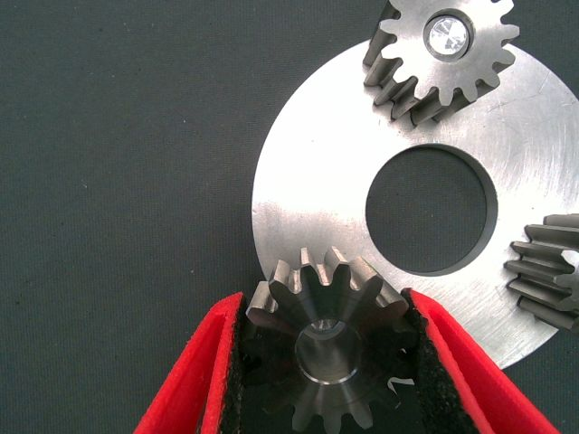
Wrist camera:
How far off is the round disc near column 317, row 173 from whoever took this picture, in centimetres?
The round disc near column 317, row 173 sits about 13.1 centimetres away.
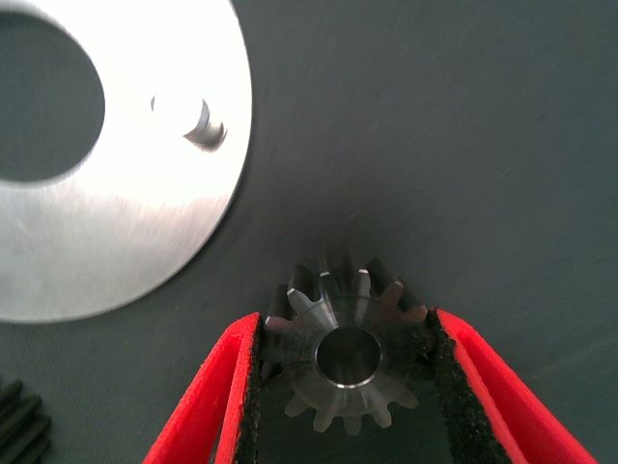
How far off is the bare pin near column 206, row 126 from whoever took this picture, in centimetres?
The bare pin near column 206, row 126 sits about 9.3 centimetres away.
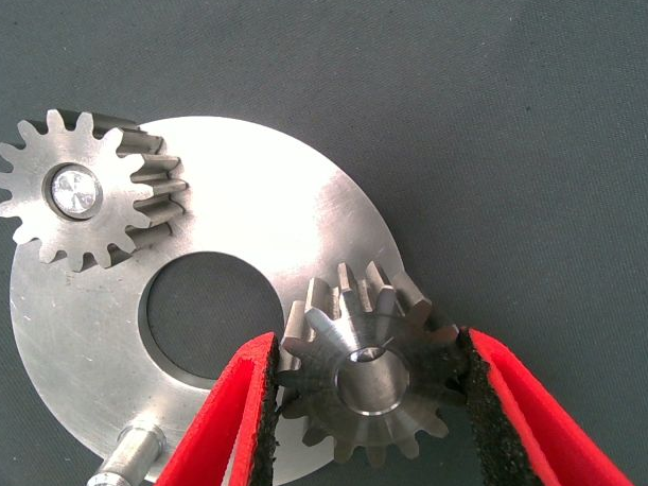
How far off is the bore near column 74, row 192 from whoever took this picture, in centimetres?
The bore near column 74, row 192 sits about 10.4 centimetres away.
